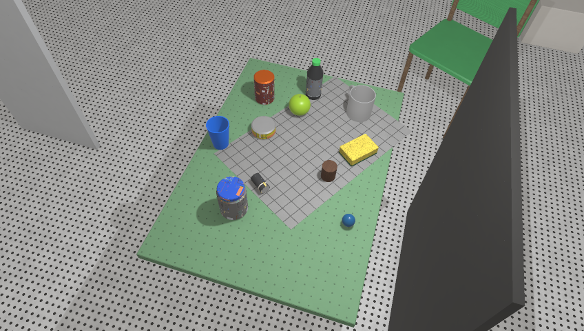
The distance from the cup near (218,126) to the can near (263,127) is 0.15 meters.
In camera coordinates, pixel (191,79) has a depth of 2.77 meters.
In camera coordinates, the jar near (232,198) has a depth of 1.15 meters.
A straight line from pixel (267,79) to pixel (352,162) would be 0.42 meters long.
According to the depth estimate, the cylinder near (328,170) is 1.29 meters from the camera.
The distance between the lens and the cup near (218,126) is 1.39 meters.
